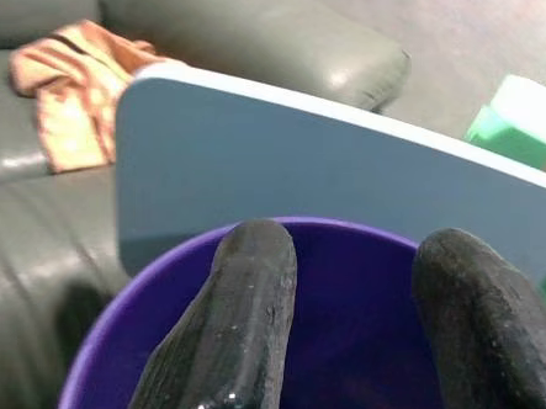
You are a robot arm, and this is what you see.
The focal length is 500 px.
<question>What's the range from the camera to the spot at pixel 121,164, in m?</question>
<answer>It's 0.384 meters away.</answer>
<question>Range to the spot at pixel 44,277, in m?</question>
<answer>Looks like 0.438 meters.</answer>
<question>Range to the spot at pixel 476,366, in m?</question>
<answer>Its depth is about 0.066 meters.</answer>
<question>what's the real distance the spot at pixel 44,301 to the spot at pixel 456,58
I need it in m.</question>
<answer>0.876 meters or so.</answer>
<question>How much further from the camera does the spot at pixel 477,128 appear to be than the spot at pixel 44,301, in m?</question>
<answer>Roughly 0.238 meters.</answer>
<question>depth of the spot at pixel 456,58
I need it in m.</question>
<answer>0.989 meters.</answer>
